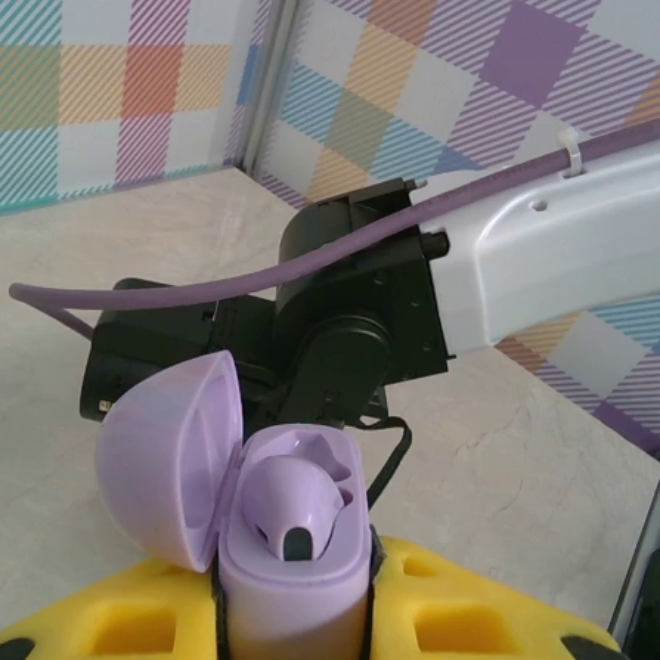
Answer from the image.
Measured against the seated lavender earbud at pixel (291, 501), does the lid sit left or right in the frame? left
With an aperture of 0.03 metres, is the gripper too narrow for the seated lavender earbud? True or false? false
